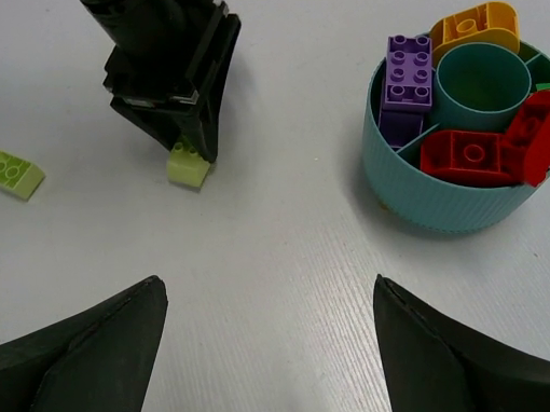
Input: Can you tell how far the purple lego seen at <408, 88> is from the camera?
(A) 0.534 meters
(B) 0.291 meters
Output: B
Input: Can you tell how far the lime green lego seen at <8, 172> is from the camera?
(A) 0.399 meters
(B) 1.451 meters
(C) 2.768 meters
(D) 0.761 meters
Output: A
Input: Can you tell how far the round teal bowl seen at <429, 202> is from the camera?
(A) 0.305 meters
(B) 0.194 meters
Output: A
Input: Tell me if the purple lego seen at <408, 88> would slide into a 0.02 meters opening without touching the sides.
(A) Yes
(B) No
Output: B
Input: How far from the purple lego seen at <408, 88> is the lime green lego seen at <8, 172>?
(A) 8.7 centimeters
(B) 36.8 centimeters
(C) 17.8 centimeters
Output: B
